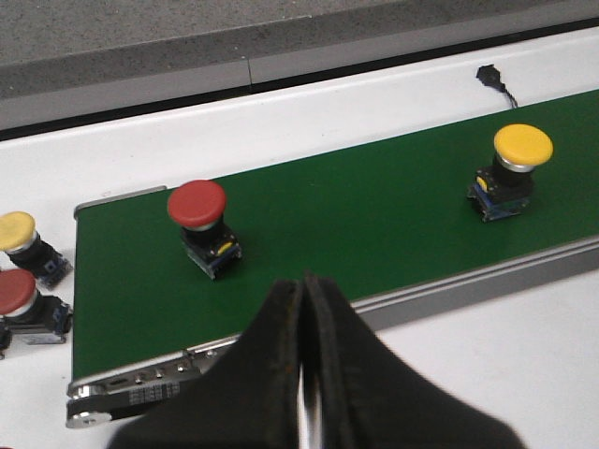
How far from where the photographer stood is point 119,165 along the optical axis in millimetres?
515

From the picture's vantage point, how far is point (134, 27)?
50.8cm

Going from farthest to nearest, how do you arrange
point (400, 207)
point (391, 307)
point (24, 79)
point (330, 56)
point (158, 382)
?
point (330, 56) → point (24, 79) → point (400, 207) → point (391, 307) → point (158, 382)

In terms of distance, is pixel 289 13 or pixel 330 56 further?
pixel 330 56

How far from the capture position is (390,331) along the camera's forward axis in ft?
1.313

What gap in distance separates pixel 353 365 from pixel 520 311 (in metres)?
0.388

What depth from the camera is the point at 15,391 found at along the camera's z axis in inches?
14.77

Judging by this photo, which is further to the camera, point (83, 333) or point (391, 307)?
point (391, 307)

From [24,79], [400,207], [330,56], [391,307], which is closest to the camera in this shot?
[391,307]

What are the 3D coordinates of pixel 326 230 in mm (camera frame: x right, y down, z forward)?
(21, 20, 378)

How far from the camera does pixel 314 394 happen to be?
10.0cm

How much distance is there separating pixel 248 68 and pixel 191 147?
0.118m

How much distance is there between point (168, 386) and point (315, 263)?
0.136 m

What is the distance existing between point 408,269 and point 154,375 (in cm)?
19.9

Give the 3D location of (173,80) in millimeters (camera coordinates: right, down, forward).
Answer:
(-148, -146, 542)

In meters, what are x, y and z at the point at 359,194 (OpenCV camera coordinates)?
(0.052, -0.010, 0.399)

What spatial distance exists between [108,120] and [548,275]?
501mm

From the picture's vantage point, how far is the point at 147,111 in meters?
0.567

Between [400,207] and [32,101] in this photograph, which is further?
[32,101]

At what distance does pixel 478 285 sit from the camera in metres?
0.377

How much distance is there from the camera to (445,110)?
555 millimetres

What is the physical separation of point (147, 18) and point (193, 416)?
0.539 metres

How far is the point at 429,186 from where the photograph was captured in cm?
40.1
